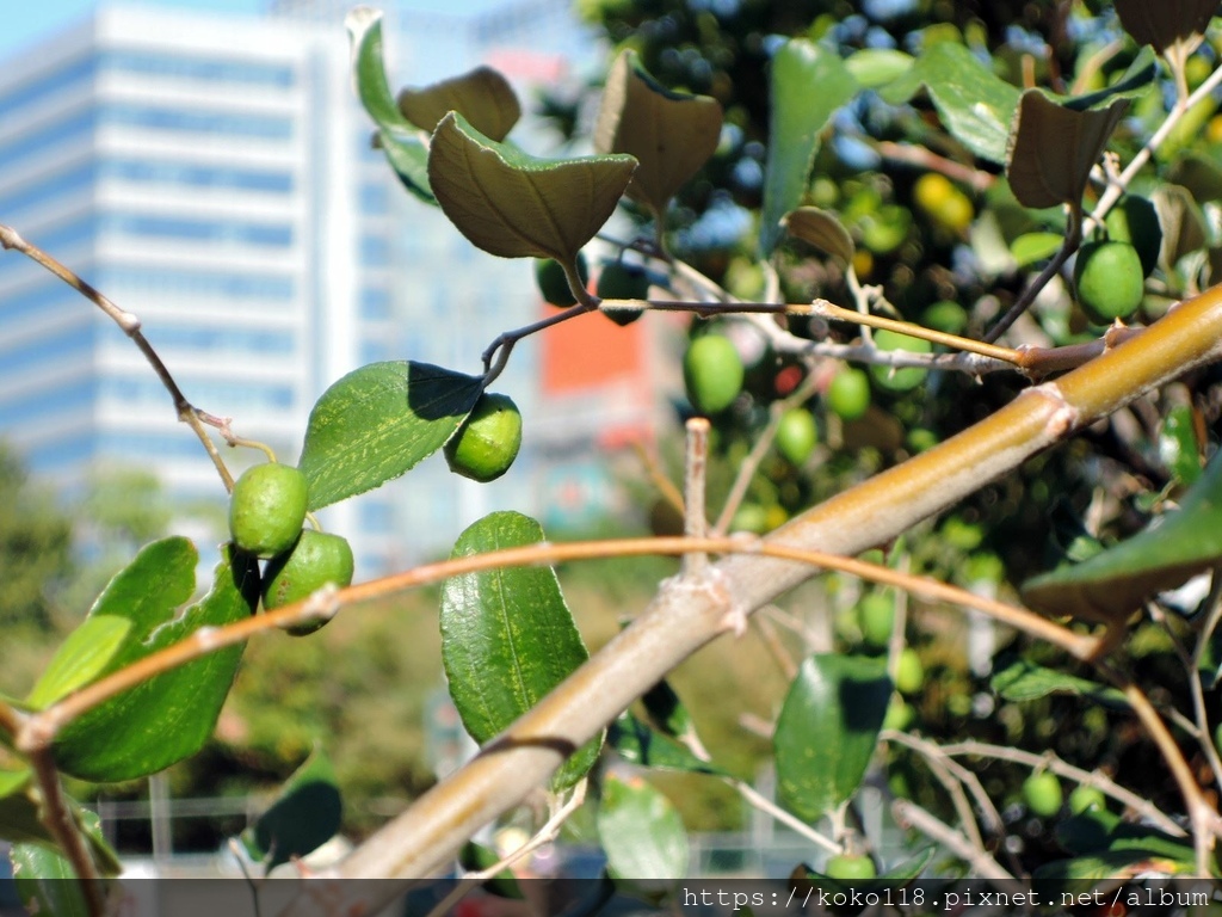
I'm about to grab the unripe green fruit at x=307, y=572. How wide is it, in cm? -> About 2 cm.
The length of the green leaf at x=507, y=638 is what, in cm? -> About 5 cm.
Say the depth of the unripe green fruit at x=307, y=572. In cm, please. -> About 38 cm.
Is the width of the green leaf at x=507, y=638 above 6 cm? Write 1 for yes and 0 for no. -> 0
